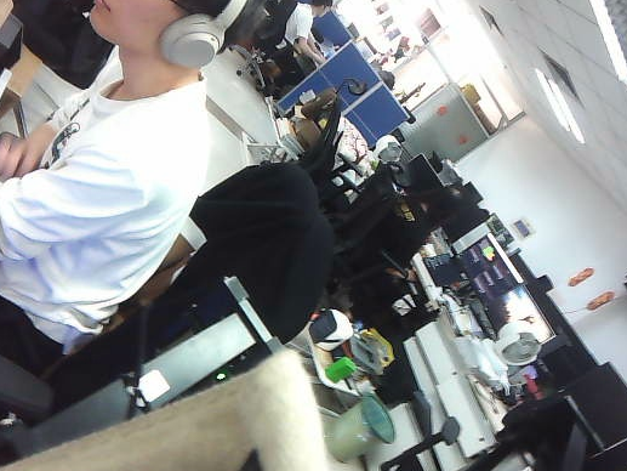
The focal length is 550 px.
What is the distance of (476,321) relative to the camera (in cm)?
328.2

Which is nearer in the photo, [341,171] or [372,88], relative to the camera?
[341,171]

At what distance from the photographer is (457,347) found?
2986 mm

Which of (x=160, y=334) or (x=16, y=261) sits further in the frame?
(x=160, y=334)

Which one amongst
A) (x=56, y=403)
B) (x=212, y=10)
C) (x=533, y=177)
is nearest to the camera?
(x=212, y=10)

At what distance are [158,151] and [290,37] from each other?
4657 mm

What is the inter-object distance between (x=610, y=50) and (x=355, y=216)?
6.817 feet

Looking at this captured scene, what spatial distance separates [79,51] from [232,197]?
38.62 inches

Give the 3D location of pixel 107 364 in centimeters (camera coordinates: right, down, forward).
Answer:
(-35.3, 22.2, 96.5)

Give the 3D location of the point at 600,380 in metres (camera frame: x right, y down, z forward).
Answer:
(1.443, 0.728, 2.733)

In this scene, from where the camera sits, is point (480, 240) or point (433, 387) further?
point (480, 240)

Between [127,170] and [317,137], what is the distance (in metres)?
3.06

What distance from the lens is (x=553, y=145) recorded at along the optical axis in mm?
5877

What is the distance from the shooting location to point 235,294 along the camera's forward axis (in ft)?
1.60

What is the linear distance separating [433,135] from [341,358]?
3.93 metres

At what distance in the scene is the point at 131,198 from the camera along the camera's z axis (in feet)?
2.67

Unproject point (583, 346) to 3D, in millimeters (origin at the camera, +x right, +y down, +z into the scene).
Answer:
(1576, 647, 3173)

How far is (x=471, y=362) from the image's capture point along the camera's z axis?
2.88 metres

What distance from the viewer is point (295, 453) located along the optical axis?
0.284 feet

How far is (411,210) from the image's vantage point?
11.172ft

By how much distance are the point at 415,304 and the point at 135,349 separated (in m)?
2.61

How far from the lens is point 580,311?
17.725ft

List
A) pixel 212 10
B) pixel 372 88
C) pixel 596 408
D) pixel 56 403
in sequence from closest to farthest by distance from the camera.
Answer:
pixel 212 10, pixel 56 403, pixel 596 408, pixel 372 88
